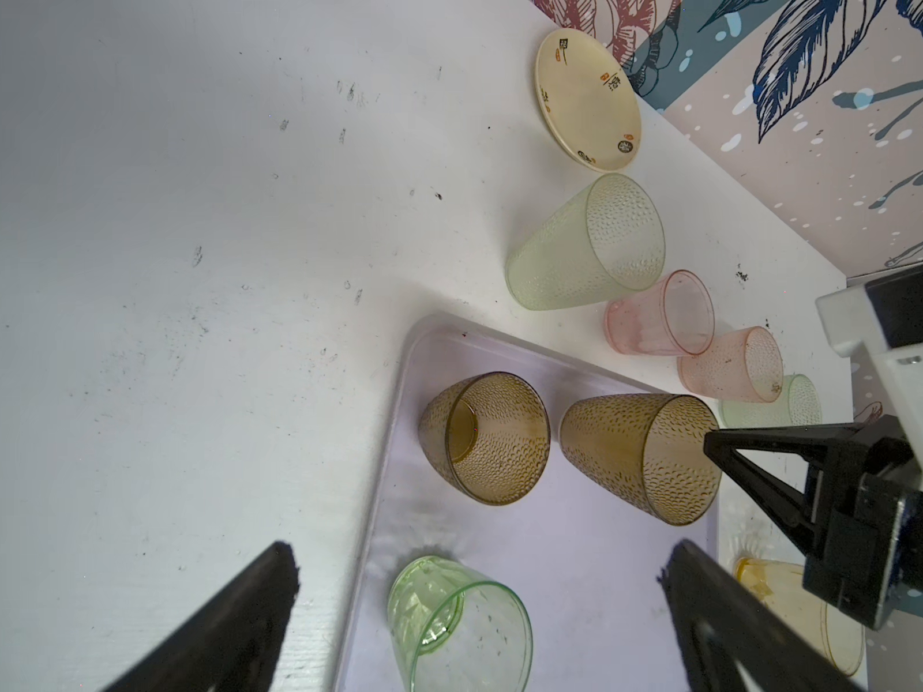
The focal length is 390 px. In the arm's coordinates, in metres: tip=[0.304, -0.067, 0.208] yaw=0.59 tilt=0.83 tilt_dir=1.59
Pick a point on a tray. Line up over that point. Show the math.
Tray: pixel (571, 546)
Where the gripper would land: (331, 473)
Gap right in the image ≈ 0.205 m
Gap up in the image ≈ -0.069 m
Image right, in the arm's axes = (cos(yaw), sin(yaw)) = (cos(0.59), sin(0.59)) = (0.831, 0.556)
Image up, in the arm's axes = (-sin(yaw), cos(yaw)) = (-0.556, 0.831)
Move = gap right × image right + gap up × image up = 0.205 × (0.831, 0.556) + (-0.069) × (-0.556, 0.831) = (0.209, 0.057) m
Target = tip + move = (0.304, -0.067) + (0.209, 0.057) = (0.513, -0.010) m
Distance to move = √(0.209² + 0.057²) = 0.217 m
Lined up already (within 0.02 m)? 0.217 ≥ 0.02, so no
